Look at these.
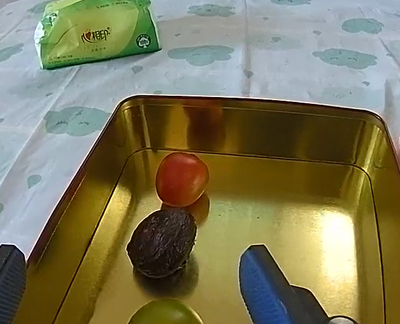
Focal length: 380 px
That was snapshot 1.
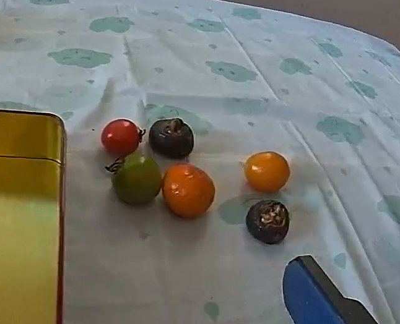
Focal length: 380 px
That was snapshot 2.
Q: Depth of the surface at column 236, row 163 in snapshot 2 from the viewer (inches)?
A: I'd estimate 13.7 inches.
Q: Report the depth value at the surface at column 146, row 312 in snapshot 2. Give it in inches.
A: About 8.8 inches from the camera.
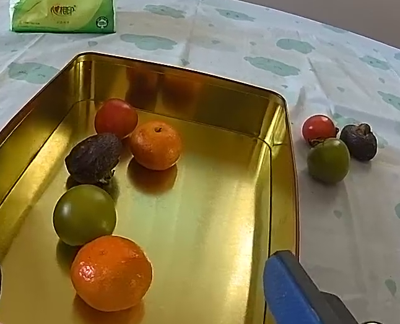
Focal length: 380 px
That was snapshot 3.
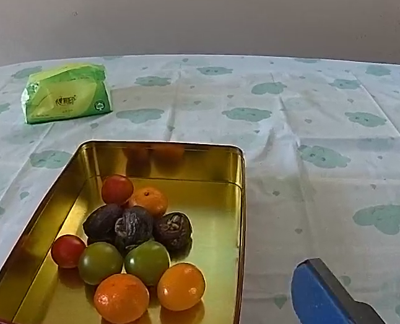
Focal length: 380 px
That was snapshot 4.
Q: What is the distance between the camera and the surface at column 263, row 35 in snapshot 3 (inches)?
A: The depth is 21.5 inches.
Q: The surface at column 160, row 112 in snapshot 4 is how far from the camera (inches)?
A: It's roughly 22.1 inches from the lens.
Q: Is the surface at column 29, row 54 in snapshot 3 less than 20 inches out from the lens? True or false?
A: true
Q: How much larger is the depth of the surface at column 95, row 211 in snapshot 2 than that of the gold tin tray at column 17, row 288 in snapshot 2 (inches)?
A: Roughly 2.3 inches farther from the camera.
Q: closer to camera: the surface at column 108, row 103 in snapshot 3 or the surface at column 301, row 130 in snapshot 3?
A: It's the surface at column 108, row 103 in snapshot 3.
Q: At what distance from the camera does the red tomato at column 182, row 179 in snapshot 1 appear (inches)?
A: I'd estimate 8.9 inches.
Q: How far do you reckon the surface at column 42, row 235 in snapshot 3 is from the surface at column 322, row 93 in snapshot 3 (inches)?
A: That's roughly 13.5 inches.
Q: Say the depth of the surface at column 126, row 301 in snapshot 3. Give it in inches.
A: It's roughly 6.9 inches from the lens.
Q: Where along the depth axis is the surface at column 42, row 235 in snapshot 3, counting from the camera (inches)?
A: Around 8.4 inches.
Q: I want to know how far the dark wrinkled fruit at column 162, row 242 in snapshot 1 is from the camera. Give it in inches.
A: It's 7.4 inches away.
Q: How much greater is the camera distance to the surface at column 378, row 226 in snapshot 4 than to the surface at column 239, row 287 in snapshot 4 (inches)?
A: Close to 4.4 inches.
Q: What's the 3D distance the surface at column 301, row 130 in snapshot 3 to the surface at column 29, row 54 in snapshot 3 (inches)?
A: The distance is about 11.7 inches.
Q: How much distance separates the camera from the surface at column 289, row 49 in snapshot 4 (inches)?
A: About 38.0 inches from the camera.
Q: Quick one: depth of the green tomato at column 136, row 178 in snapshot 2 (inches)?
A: I'd say 10.5 inches.
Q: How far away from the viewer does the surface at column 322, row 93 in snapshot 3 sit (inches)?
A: 16.8 inches.
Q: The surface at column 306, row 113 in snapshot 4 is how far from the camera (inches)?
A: Looks like 21.9 inches.
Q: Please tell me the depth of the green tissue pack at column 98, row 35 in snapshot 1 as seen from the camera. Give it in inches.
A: About 15.0 inches.
